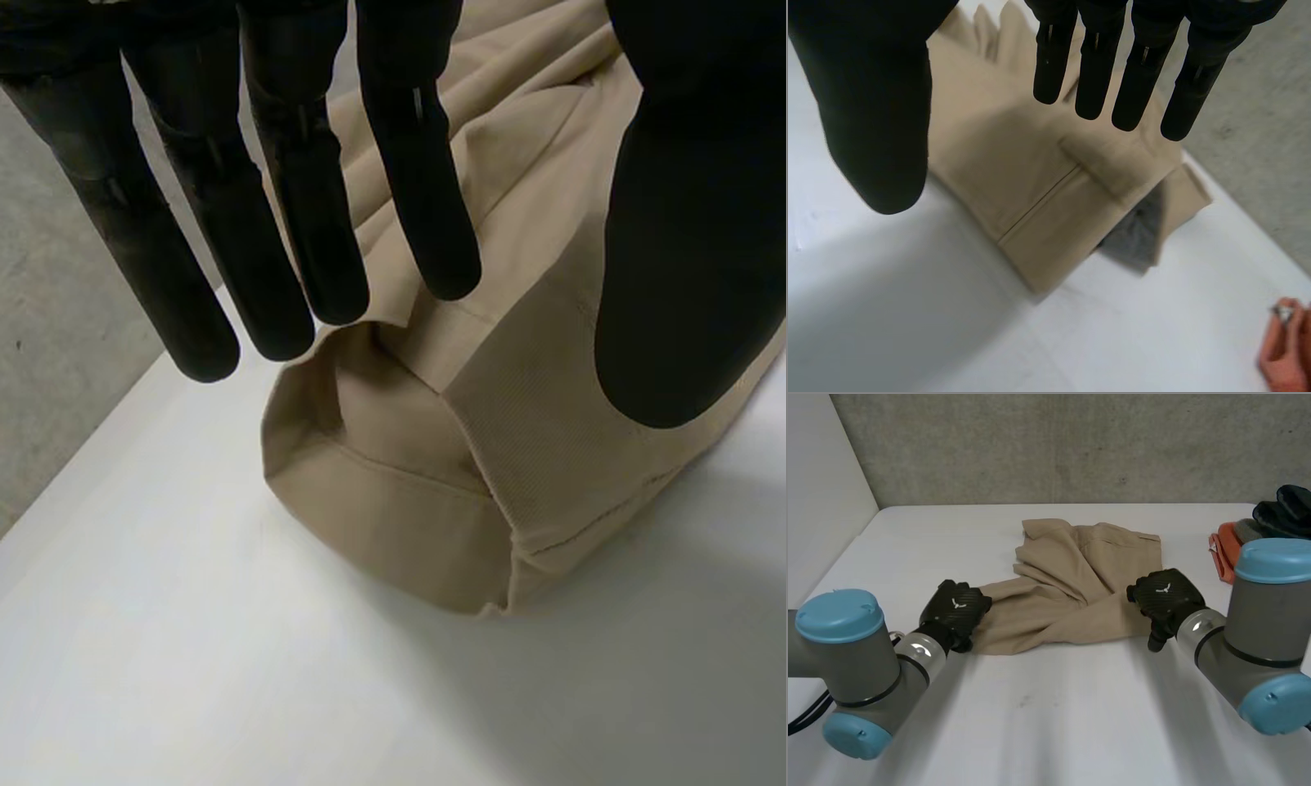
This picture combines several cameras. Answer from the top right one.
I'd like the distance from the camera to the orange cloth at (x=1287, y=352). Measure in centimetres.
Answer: 27.7
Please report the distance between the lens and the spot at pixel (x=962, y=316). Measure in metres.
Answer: 0.163
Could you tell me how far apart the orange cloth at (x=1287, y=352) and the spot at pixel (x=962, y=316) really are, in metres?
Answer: 0.286
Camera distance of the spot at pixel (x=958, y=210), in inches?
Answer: 8.1
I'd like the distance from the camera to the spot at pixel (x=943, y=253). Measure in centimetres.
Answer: 18.0
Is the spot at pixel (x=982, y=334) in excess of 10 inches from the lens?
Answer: no
